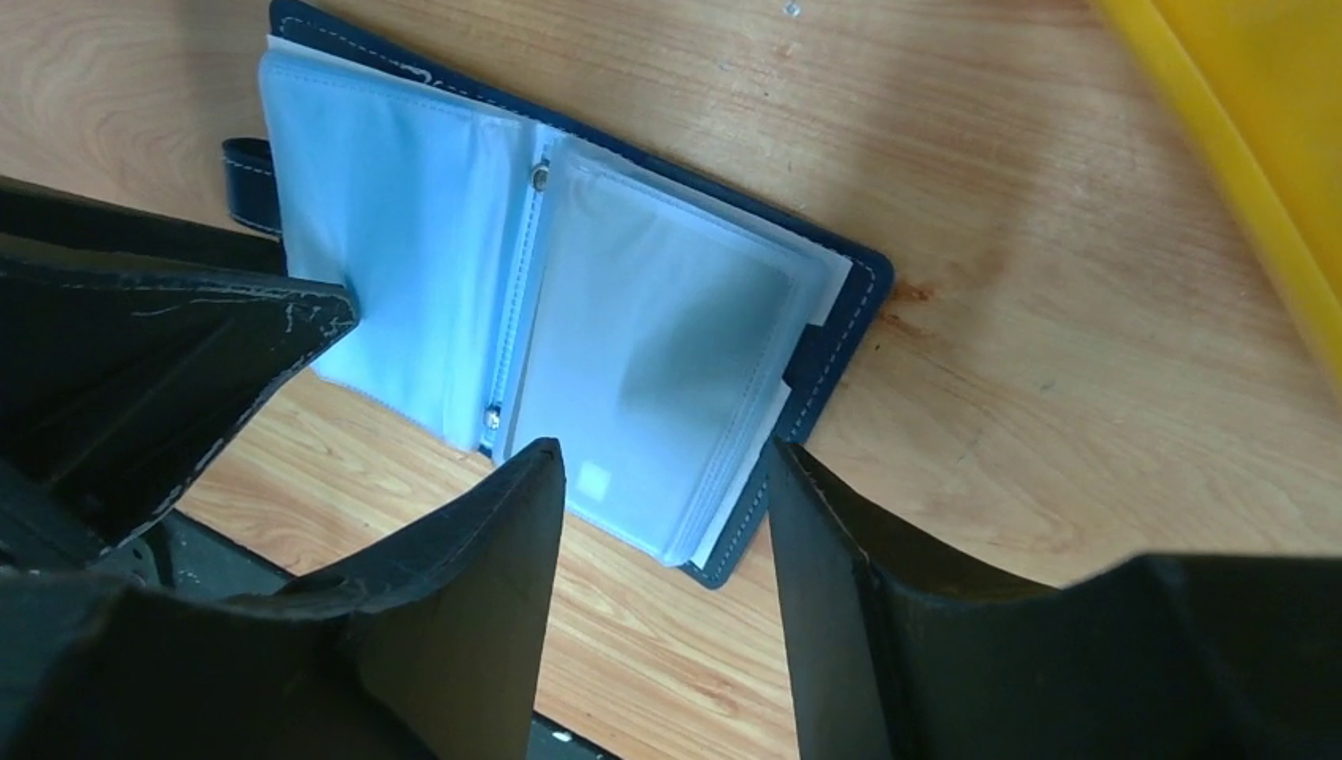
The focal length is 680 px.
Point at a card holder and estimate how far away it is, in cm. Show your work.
Location: (608, 309)
Endpoints: (273, 150), (808, 428)
Size in pixels = sqrt((808 - 273)^2 + (428 - 150)^2) = 603 px
Actual size: about 15.0 cm
Depth = focal length * actual size / size in pixels = 680 * 15.0 / 603 = 16.9 cm
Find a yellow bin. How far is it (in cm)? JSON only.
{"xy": [1241, 56], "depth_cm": 7.8}
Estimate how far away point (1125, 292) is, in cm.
12.6
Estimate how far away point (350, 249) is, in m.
0.179
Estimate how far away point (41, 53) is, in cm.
20.8
